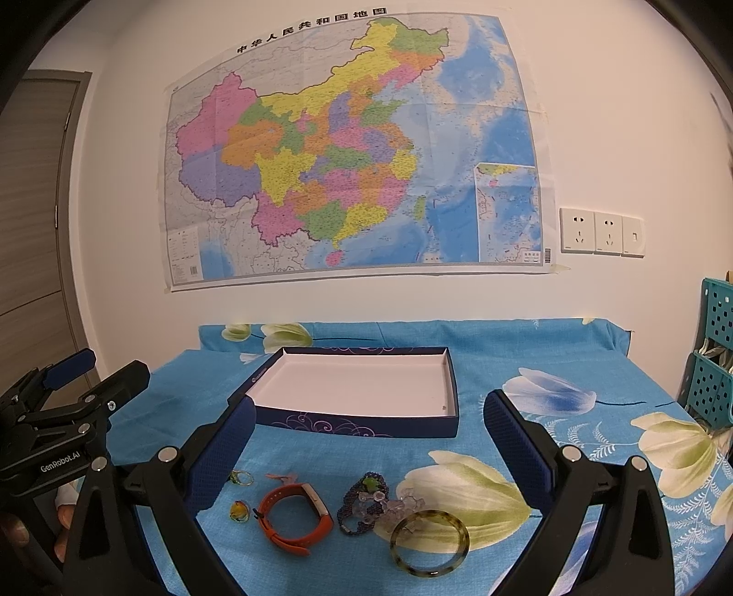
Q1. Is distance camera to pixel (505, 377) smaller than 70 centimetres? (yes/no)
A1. yes

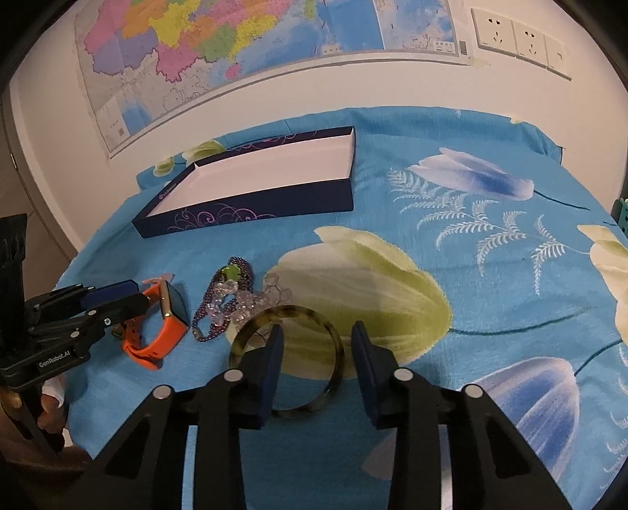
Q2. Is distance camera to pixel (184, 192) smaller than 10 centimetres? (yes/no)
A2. no

